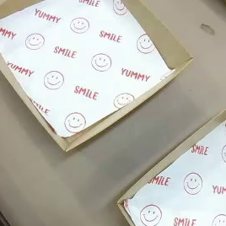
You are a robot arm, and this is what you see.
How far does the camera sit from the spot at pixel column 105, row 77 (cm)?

26.8 cm

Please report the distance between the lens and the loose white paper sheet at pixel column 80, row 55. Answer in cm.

27.3 cm

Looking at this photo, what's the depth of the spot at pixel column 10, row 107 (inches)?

10.1 in

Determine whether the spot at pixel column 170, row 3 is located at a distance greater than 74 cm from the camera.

no

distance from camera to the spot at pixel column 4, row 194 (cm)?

23.3 cm

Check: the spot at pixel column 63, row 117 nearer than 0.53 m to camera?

yes

